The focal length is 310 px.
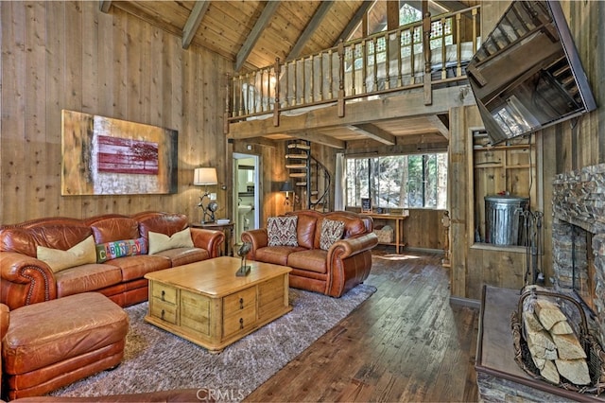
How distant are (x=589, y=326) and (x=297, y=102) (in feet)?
13.6

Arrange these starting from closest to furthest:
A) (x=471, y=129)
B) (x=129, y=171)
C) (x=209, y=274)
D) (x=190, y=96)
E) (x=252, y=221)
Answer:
(x=209, y=274) → (x=471, y=129) → (x=129, y=171) → (x=190, y=96) → (x=252, y=221)

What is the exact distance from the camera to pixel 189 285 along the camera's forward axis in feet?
8.59

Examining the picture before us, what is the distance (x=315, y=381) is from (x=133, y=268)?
2358 mm

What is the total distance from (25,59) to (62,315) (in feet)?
10.0

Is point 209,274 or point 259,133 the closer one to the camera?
point 209,274

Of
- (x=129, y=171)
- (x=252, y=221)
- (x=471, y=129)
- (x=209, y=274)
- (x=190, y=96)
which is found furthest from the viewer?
(x=252, y=221)

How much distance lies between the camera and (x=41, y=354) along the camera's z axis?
1.84 meters

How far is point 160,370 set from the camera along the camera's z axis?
216 cm

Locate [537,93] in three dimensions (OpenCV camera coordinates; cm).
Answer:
(165, -76, 220)

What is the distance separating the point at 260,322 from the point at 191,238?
6.67 ft

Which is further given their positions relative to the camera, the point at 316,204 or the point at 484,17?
the point at 316,204

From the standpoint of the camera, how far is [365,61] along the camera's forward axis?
417 centimetres

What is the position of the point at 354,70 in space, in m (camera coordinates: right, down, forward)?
(0.73, -1.81, 4.35)

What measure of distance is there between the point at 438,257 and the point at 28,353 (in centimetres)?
579

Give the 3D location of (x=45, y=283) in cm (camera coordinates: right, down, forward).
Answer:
(-219, 70, 268)

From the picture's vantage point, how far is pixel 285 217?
4.66 meters

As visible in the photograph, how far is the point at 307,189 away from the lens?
7332mm

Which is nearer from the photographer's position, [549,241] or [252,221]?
[549,241]

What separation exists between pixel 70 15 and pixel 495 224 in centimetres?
548

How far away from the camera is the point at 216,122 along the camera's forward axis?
5.64 m

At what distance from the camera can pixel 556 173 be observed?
2838mm

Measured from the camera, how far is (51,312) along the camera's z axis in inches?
82.8
